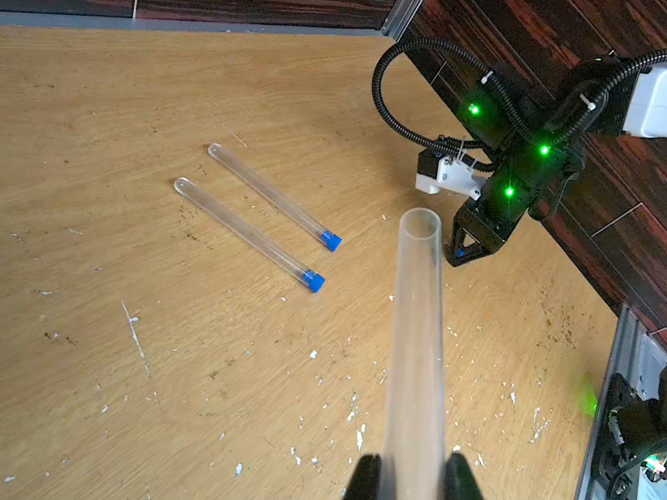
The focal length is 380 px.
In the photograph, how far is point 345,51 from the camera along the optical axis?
68.1cm

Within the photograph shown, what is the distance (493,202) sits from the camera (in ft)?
1.335

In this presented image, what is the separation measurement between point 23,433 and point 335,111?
467 mm

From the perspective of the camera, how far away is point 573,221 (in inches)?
27.31

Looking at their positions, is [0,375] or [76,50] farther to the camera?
[76,50]

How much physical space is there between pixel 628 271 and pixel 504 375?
42.4 cm

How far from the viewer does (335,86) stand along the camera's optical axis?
2.003 feet

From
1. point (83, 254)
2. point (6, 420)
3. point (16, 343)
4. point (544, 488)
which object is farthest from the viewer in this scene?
point (544, 488)

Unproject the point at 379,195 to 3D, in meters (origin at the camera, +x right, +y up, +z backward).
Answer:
(0.067, 0.069, -0.525)

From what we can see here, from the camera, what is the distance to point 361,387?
36.7cm

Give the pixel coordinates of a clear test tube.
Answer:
(415, 325)

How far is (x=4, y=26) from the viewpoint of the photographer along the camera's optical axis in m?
0.409

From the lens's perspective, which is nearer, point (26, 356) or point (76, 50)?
point (26, 356)

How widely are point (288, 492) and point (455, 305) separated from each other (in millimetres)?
283

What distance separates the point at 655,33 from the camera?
519 mm

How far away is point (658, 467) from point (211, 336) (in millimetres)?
599

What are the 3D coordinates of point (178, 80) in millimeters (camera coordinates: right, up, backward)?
(-164, 175, -469)

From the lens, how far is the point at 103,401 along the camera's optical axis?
286 millimetres
